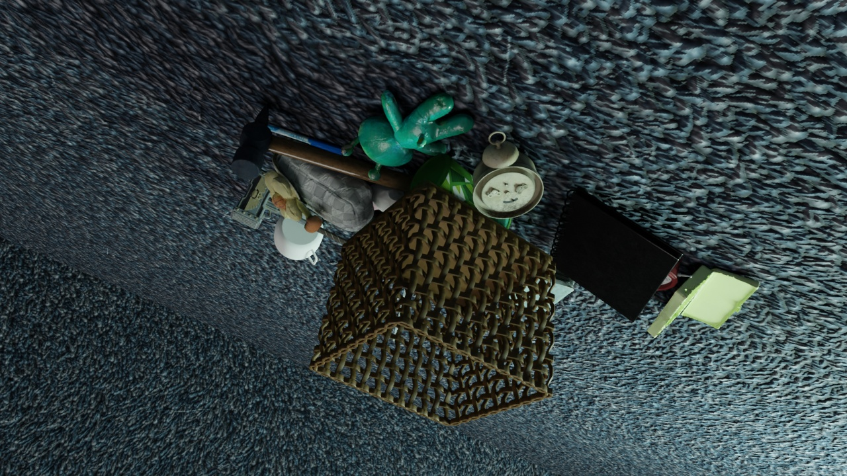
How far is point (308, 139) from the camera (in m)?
0.947
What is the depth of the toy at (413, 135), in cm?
81.0
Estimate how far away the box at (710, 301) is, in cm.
96.9
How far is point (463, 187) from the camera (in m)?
0.852
